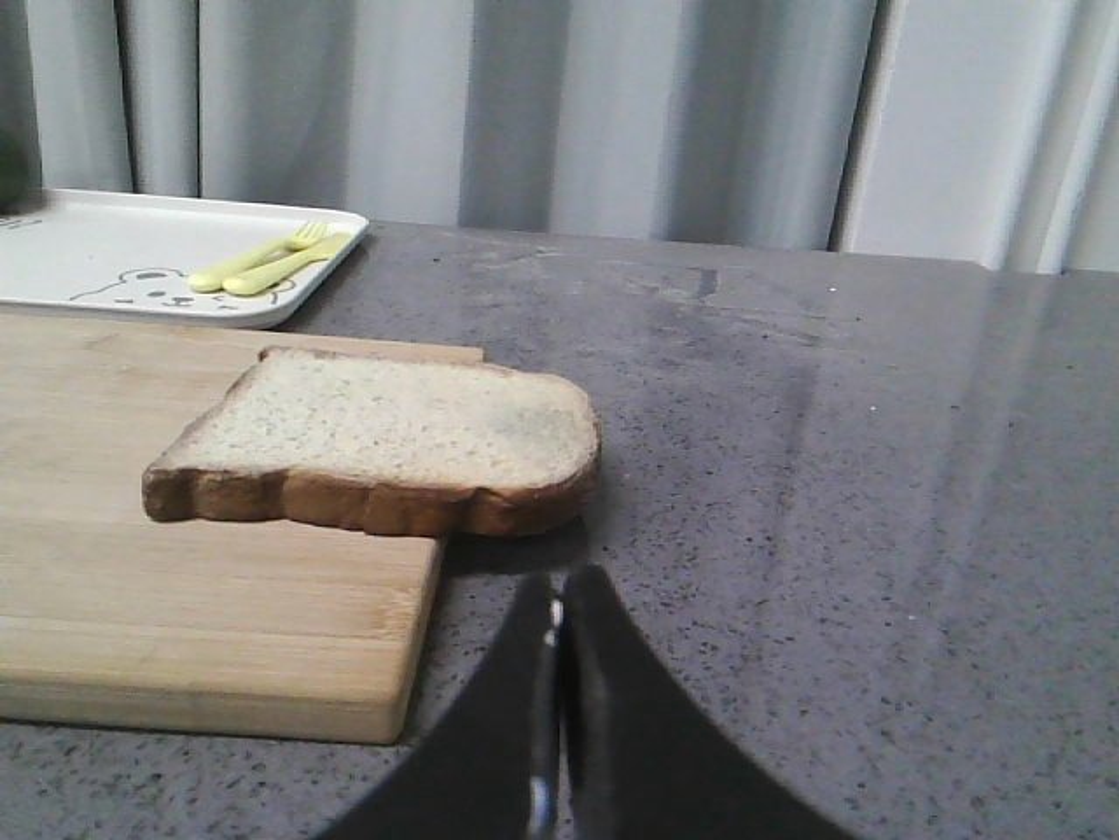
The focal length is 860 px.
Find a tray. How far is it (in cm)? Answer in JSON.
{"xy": [114, 254], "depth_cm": 56.8}
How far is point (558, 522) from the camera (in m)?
0.281
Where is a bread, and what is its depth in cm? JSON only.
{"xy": [324, 438], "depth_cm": 28.6}
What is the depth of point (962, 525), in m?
0.330
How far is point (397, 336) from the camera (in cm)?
47.6
